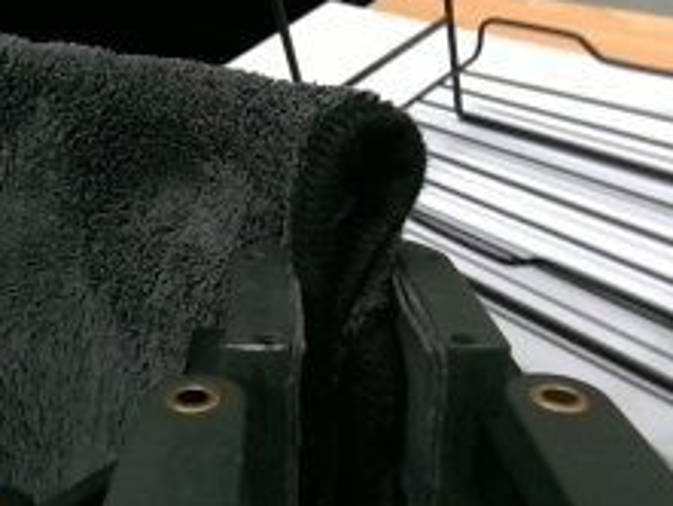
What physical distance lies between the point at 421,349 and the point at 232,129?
0.052m

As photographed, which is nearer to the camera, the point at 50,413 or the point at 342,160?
the point at 342,160

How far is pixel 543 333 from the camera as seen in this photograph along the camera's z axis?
10.69 inches

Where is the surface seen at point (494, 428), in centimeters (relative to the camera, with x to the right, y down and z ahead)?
(1.7, 1.9, 7.5)

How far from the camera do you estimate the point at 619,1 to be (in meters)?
1.478

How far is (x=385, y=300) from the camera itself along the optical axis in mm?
95

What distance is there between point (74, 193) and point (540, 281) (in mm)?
209

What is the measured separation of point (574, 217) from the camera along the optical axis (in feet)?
1.043

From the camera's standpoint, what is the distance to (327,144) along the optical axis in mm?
92

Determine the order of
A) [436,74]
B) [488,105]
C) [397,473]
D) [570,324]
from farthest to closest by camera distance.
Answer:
[436,74], [488,105], [570,324], [397,473]

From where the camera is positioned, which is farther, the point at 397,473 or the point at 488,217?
the point at 488,217

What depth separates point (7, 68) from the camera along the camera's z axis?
15.3cm

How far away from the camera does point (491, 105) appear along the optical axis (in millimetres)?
403

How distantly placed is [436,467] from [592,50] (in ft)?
1.349

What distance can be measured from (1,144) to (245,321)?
0.113 meters

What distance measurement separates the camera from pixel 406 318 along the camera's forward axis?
3.49 inches

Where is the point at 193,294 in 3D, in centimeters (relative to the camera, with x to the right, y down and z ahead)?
(-2.6, 0.7, 11.6)

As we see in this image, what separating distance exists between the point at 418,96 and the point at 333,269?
349mm

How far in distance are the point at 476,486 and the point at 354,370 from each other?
0.067ft

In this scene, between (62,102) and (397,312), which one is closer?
(397,312)

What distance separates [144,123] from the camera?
12.8cm

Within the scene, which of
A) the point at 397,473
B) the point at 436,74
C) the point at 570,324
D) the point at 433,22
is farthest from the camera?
the point at 433,22

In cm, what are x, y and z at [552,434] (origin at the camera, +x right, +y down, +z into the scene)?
(2.0, 1.7, 6.5)
